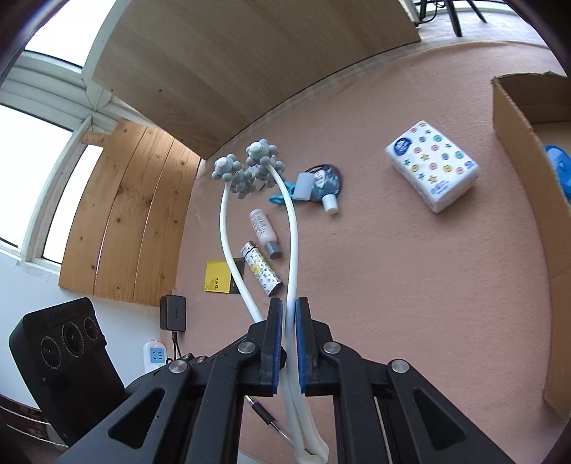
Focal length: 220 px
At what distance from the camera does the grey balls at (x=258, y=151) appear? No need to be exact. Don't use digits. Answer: fourteen centimetres
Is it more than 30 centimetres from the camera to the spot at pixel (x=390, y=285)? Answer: no
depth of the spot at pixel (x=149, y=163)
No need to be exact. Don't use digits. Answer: forty-three centimetres
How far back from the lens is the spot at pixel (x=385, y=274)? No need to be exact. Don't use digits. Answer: seventeen centimetres
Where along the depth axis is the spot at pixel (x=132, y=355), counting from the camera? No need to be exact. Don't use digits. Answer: thirty-four centimetres
